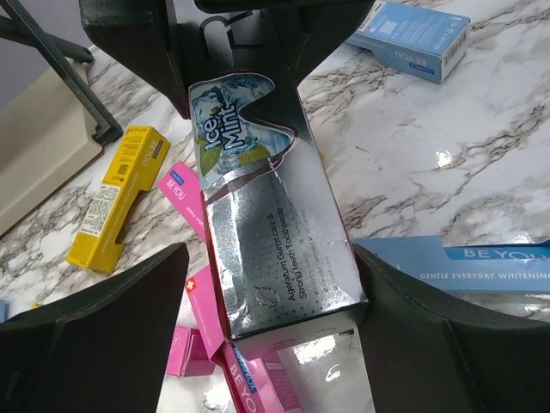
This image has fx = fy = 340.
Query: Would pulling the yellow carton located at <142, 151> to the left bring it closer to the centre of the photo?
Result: no
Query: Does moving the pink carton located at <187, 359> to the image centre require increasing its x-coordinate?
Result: yes
